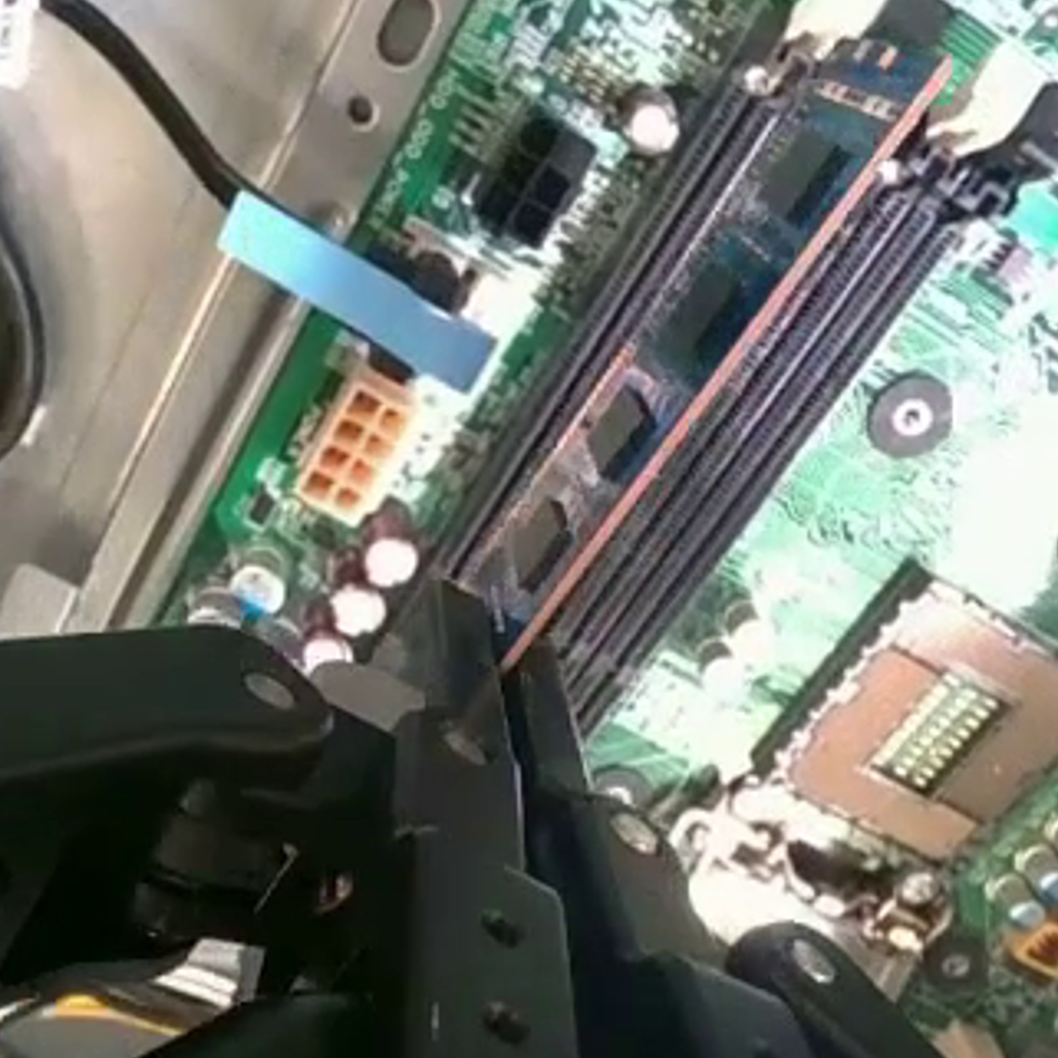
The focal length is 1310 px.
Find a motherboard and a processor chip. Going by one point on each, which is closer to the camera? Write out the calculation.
Motherboard: at (964, 446), depth ~ 18.6 cm
Processor chip: at (947, 710), depth ~ 20.7 cm
Comparison: 18.6 < 20.7
Closer: motherboard
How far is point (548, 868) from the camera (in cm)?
12.1
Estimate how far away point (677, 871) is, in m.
0.12
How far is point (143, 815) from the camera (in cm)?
10.0
